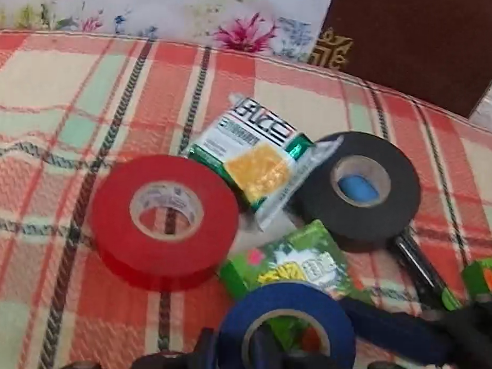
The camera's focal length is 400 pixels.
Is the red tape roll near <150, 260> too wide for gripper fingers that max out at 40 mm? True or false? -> True.
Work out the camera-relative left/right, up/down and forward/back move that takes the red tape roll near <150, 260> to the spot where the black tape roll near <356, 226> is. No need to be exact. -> Right 106 mm / up 17 mm / forward 37 mm.
